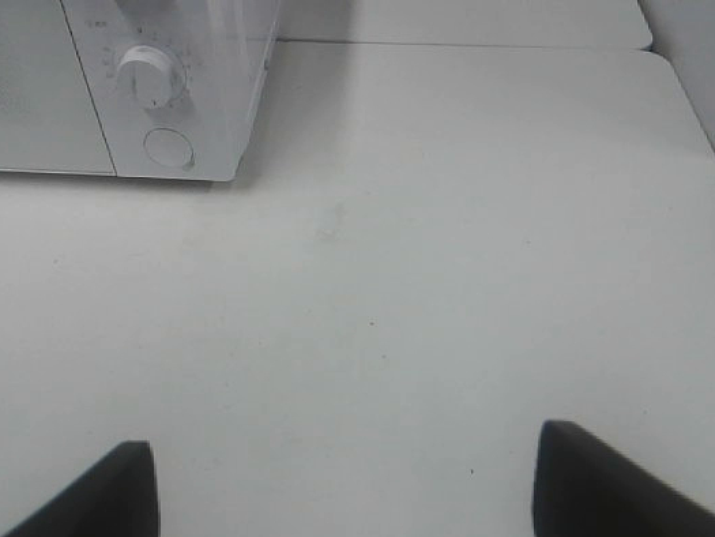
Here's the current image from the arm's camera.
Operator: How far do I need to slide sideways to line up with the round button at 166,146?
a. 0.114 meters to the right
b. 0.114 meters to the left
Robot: b.
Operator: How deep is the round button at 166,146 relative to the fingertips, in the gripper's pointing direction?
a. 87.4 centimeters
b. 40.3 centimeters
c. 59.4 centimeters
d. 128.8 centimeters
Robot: b.
